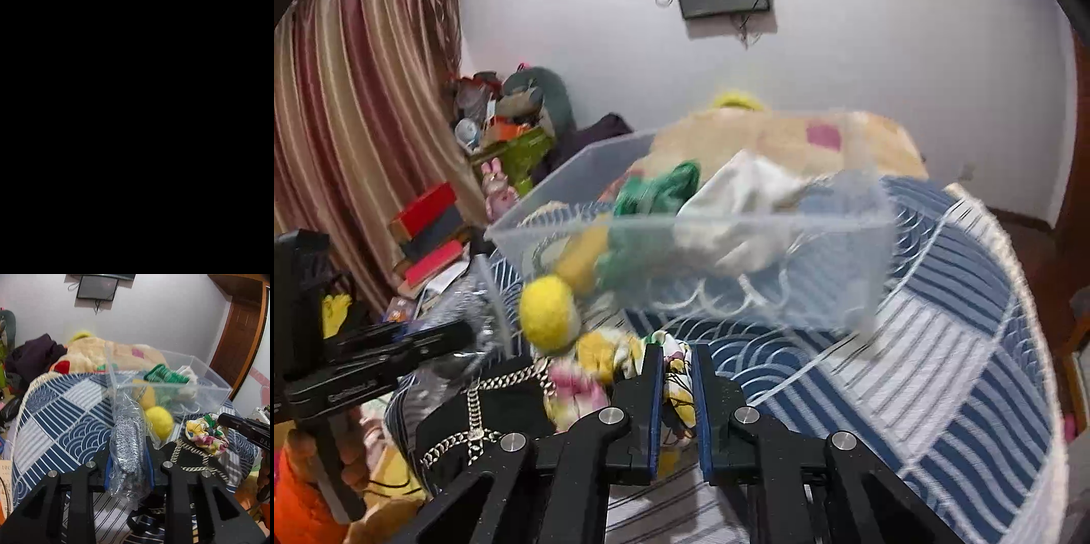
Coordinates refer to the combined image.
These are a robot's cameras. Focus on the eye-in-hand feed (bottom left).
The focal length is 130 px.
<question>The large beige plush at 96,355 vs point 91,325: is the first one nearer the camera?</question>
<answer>Yes</answer>
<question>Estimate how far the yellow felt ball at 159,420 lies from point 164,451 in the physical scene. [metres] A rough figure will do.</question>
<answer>~0.04 metres</answer>
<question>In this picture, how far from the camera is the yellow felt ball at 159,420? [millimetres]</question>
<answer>Approximately 166 millimetres.</answer>
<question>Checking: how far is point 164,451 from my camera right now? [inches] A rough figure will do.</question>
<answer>Looks like 6 inches.</answer>
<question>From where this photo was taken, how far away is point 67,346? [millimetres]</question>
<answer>Around 636 millimetres.</answer>
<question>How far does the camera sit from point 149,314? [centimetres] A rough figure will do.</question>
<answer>126 centimetres or so.</answer>
